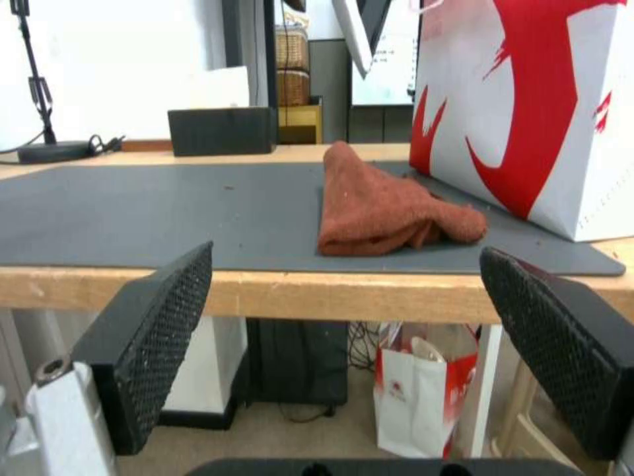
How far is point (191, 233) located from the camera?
31.1 centimetres

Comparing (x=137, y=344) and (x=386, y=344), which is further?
(x=386, y=344)

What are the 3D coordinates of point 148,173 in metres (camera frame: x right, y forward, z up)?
(-0.313, 0.588, 0.098)

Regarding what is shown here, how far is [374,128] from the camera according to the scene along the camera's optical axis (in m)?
2.810

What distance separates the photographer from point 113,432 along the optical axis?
71 millimetres

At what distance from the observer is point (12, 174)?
23.90 inches

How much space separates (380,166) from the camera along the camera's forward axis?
1.918ft

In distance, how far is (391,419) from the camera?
3.550ft

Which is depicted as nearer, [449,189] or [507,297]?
[507,297]

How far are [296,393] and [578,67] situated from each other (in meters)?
1.152

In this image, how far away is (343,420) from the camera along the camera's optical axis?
1.193 m

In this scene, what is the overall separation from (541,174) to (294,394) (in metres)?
1.092

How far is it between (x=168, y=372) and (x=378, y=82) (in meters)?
2.592

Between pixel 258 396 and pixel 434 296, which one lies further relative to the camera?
pixel 258 396

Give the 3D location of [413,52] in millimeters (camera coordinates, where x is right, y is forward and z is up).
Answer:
(700, 2369, 1067)

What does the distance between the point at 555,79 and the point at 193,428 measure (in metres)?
1.311

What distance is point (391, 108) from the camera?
8.890ft

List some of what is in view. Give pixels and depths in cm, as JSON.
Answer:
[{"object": "bag", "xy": [528, 100], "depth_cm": 28.8}]
